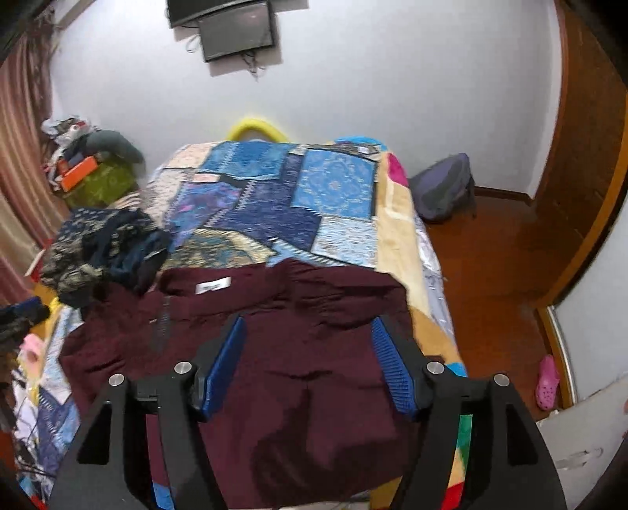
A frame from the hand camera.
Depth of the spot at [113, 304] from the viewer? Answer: Around 29.0 cm.
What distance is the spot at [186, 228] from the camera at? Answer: About 43.4 cm.
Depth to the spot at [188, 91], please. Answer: Its depth is about 103.0 cm.
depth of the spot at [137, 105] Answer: Depth: 103.2 cm.
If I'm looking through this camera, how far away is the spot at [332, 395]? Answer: Close to 20.6 cm.
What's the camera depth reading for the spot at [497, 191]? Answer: 135.0 cm from the camera.
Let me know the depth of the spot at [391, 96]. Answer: Somewhere near 103.6 cm.
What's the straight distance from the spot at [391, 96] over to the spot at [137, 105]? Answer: 155.4 cm or so.
